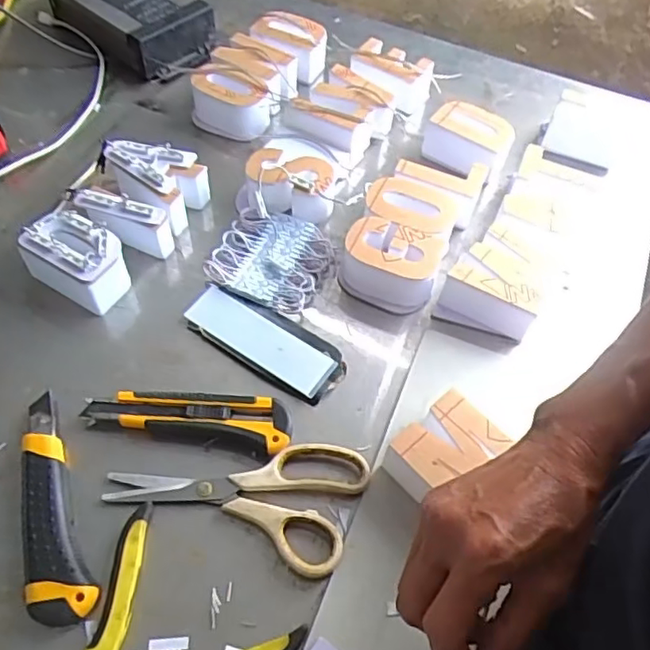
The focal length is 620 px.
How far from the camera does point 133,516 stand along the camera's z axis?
437 mm

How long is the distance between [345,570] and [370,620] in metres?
0.036

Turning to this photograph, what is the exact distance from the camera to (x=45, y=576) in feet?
1.328

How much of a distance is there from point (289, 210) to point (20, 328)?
26.3 centimetres

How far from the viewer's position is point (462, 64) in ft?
2.626

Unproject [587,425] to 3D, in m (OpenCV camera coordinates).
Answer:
(0.141, 0.054, 0.334)

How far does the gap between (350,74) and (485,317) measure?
0.325 metres

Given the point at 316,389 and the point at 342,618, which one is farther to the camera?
the point at 316,389

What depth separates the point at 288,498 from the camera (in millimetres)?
460

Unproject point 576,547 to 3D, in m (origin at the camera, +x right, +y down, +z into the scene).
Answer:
(0.126, 0.112, 0.312)

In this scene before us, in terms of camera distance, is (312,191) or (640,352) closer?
(640,352)

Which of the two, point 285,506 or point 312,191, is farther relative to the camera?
point 312,191

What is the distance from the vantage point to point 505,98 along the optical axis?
2.497 ft

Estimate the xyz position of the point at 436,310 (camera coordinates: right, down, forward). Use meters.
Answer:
(0.101, -0.013, 0.564)

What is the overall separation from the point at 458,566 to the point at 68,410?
13.26 inches

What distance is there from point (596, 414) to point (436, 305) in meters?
0.240

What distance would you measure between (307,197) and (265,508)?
295mm

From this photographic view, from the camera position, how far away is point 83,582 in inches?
16.10

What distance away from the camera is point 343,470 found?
0.478 m

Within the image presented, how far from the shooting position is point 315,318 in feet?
1.809

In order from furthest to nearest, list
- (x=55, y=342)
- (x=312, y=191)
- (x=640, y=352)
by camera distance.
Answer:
(x=312, y=191)
(x=55, y=342)
(x=640, y=352)

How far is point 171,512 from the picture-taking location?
449 mm

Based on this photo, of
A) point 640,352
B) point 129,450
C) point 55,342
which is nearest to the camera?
point 640,352
